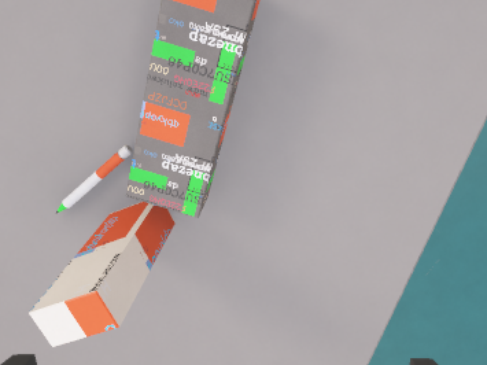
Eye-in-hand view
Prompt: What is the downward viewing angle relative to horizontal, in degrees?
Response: 67

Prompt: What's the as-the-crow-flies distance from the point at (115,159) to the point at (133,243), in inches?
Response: 3.1

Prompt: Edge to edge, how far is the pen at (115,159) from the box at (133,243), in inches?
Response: 0.9

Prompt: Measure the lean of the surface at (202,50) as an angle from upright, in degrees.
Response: 90

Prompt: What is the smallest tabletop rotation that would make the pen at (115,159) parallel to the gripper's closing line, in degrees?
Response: 40

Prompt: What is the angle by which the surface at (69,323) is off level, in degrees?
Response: 0

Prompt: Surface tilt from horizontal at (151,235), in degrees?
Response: 90

